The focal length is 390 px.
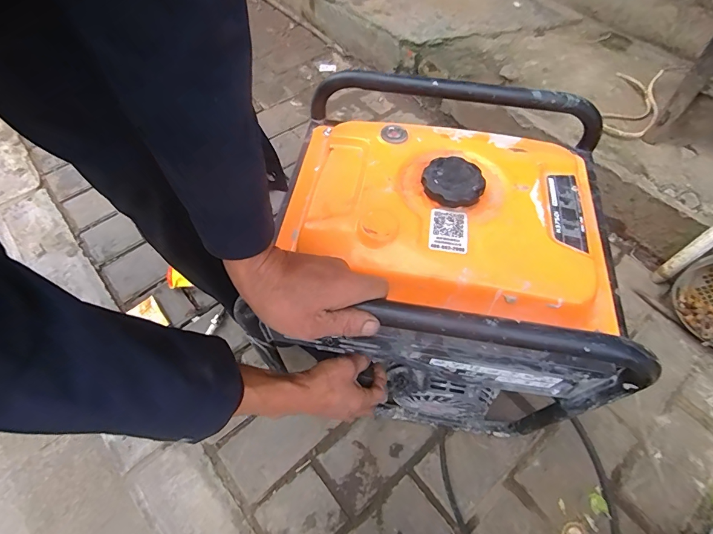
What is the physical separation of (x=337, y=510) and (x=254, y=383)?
0.410 metres

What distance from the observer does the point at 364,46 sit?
1.336 metres

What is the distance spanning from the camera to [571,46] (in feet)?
3.992

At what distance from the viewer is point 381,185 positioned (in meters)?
0.443

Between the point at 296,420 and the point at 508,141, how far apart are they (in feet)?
1.979

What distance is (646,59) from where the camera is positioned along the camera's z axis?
1.188 meters

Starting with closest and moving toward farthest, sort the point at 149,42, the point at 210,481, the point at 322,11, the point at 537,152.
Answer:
the point at 149,42 → the point at 537,152 → the point at 210,481 → the point at 322,11

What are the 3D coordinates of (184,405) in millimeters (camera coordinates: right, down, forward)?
(-141, 114, 318)

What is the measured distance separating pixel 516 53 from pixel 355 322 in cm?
120.4

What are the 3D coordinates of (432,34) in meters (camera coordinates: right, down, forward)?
(0.241, -0.742, 1.229)

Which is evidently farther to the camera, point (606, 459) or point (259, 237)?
point (606, 459)

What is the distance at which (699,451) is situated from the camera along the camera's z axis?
72.8cm

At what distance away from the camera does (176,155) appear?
0.929 ft

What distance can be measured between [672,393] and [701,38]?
101.1 cm

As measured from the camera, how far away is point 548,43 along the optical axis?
1.230 metres

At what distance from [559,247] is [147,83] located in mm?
401

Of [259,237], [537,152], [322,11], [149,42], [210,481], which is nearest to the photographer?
[149,42]

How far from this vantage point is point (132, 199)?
0.450 metres

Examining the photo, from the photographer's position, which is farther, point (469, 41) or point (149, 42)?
point (469, 41)

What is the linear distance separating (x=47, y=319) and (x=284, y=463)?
550 millimetres

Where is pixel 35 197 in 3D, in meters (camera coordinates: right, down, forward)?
(-0.853, -0.186, 1.029)

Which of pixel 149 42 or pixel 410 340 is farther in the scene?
pixel 410 340

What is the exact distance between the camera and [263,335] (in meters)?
0.453
